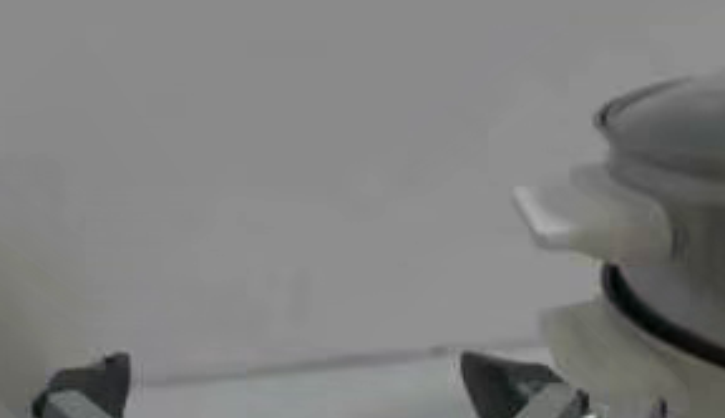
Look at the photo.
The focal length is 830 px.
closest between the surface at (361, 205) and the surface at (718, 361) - the surface at (718, 361)
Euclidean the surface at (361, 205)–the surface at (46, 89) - 0.281 m
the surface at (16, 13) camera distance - 0.655 m
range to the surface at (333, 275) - 0.696 m
